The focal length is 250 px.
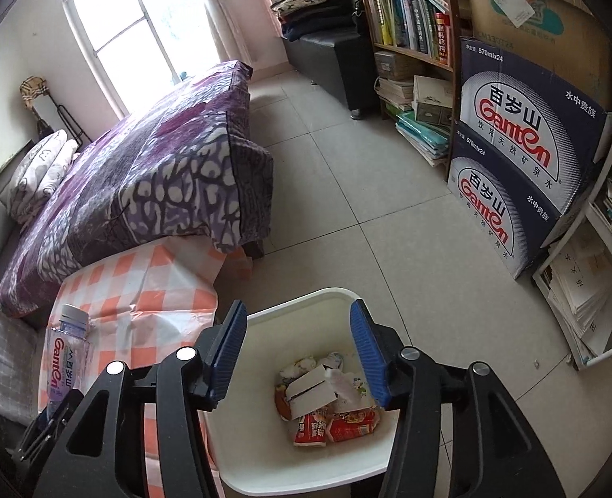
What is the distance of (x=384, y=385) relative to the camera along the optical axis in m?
0.07

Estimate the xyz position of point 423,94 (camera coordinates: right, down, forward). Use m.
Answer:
(0.347, -0.448, 0.570)

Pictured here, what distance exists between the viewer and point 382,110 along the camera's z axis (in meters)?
0.94

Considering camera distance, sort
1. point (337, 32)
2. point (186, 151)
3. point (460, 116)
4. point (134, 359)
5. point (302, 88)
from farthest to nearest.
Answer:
point (302, 88) → point (337, 32) → point (460, 116) → point (186, 151) → point (134, 359)

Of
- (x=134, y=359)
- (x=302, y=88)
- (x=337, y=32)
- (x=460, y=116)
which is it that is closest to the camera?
(x=134, y=359)

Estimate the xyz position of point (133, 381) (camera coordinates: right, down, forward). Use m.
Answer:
(-0.059, 0.046, 0.062)

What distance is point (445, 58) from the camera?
16.39 inches

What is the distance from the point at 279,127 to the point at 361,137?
453mm

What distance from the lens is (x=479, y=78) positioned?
1.127 ft

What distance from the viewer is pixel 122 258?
442 millimetres

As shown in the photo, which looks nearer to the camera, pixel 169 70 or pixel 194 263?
pixel 194 263

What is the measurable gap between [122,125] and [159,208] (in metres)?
1.33

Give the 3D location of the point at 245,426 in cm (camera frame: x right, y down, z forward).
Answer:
(-8.5, 25.5, 28.4)

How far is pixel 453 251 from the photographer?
1.835 feet

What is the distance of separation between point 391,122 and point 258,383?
1.07 metres

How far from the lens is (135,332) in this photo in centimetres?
31.2

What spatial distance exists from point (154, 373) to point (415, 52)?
89.7 centimetres

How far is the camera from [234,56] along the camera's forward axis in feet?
5.29

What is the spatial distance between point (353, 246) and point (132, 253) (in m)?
0.53

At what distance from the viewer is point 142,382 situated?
0.203 feet

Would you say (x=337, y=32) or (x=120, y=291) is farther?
(x=337, y=32)

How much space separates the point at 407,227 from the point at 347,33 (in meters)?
0.93

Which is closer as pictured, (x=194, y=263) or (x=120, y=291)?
(x=120, y=291)
